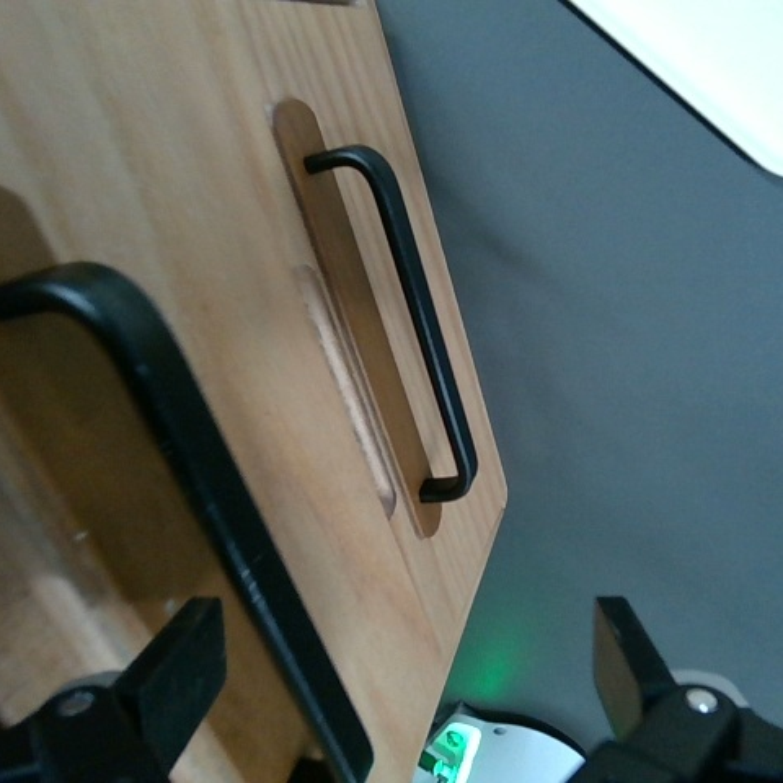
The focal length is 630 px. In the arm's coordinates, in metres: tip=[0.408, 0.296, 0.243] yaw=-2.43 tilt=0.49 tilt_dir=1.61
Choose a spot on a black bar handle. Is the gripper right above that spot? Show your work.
Black bar handle: pixel (362, 159)
Going straight down, the gripper lands at: (563, 274)
Error right in the image ≈ -0.062 m
Error up in the image ≈ 0.084 m
Image right, in the arm's axes = (cos(yaw), sin(yaw)) = (cos(-2.43), sin(-2.43)) = (-0.757, -0.653)
Image up, in the arm's axes = (-sin(yaw), cos(yaw)) = (0.653, -0.757)
Move = error right × image right + error up × image up = -0.062 × (-0.757, -0.653) + 0.084 × (0.653, -0.757) = (0.102, -0.023) m
New position = tip + move = (0.408, 0.296) + (0.102, -0.023) = (0.510, 0.273) m
Length of the move = √(0.102² + (-0.023)²) = 0.105 m
Lined up (within 0.02 m)? 0.105 ≥ 0.02, so no
